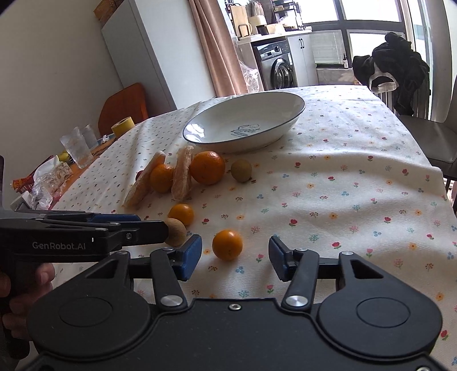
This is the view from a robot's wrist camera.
[request] If you nudge a selection box from the small orange seen at x=207, y=168 to the yellow tape roll seen at x=124, y=125 on this image using arrow keys, do you press left or right?
A: right
B: left
[reply] B
[request] Which direction would be a mistaken instruction for sliding from the yellow tape roll seen at x=124, y=125 over to the small orange seen at x=207, y=168 in this image, right or left?
A: left
B: right
[reply] A
[request] If the lens is focused on the yellow tape roll seen at x=124, y=125, should I tell the photographer to turn the focus nearer or farther to sharpen the small orange seen at x=207, y=168?
A: farther
B: nearer
[reply] B
[request] With only the camera's flash as light, would the yellow tape roll seen at x=124, y=125 receive more flash light than the small orange seen at x=207, y=168?
A: no
B: yes
[reply] A
